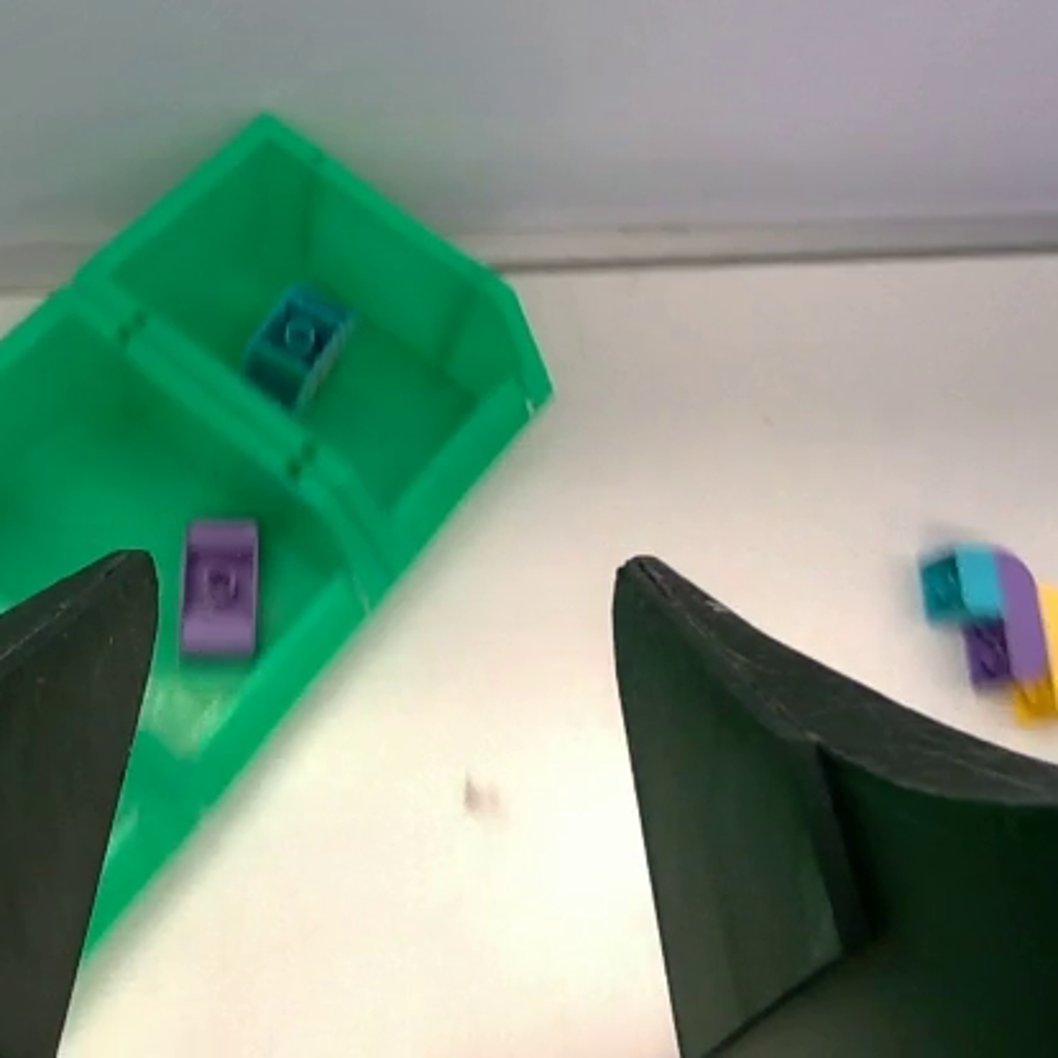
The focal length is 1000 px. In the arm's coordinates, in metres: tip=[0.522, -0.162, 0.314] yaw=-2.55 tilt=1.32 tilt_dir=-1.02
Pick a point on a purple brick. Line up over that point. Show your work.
Purple brick: at (1023, 622)
Spot straight below the gripper: (293, 795)
Error right in the picture: about 0.326 m
Error up in the picture: about 0.076 m
Picture right, in the arm's axes = (cos(yaw), sin(yaw)) = (cos(-2.55), sin(-2.55)) = (-0.830, -0.558)
Picture up, in the arm's axes = (-sin(yaw), cos(yaw)) = (0.558, -0.830)
Move = error right * picture right + error up * picture up = 0.326 * (-0.830, -0.558) + 0.076 * (0.558, -0.830) = (-0.228, -0.245) m
Goal = tip + move = (0.522, -0.162) + (-0.228, -0.245) = (0.294, -0.407) m
Distance to move = sqrt((-0.228)^2 + (-0.245)^2) = 0.335 m
Lined up before the move (within 0.02 m)? 0.335 >= 0.02, so no
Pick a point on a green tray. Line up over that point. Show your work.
Green tray: at (108, 425)
Spot straight below the gripper: (293, 795)
Error right in the picture: about -0.094 m
Error up in the picture: about 0.158 m
Picture right, in the arm's axes = (cos(yaw), sin(yaw)) = (cos(-2.55), sin(-2.55)) = (-0.830, -0.558)
Picture up, in the arm's axes = (-sin(yaw), cos(yaw)) = (0.558, -0.830)
Move = error right * picture right + error up * picture up = -0.094 * (-0.830, -0.558) + 0.158 * (0.558, -0.830) = (0.166, -0.079) m
Goal = tip + move = (0.522, -0.162) + (0.166, -0.079) = (0.688, -0.241) m
Distance to move = sqrt(0.166^2 + (-0.079)^2) = 0.184 m
Lined up before the move (within 0.02 m)? 0.184 >= 0.02, so no
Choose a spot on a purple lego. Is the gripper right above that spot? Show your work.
Purple lego: at (223, 548)
Spot straight below the gripper: (293, 795)
Error right in the picture: about -0.036 m
Error up in the picture: about 0.097 m
Picture right, in the arm's axes = (cos(yaw), sin(yaw)) = (cos(-2.55), sin(-2.55)) = (-0.830, -0.558)
Picture up, in the arm's axes = (-sin(yaw), cos(yaw)) = (0.558, -0.830)
Move = error right * picture right + error up * picture up = -0.036 * (-0.830, -0.558) + 0.097 * (0.558, -0.830) = (0.084, -0.060) m
Goal = tip + move = (0.522, -0.162) + (0.084, -0.060) = (0.606, -0.222) m
Distance to move = sqrt(0.084^2 + (-0.060)^2) = 0.103 m
Lined up (within 0.02 m)? 0.103 >= 0.02, so no
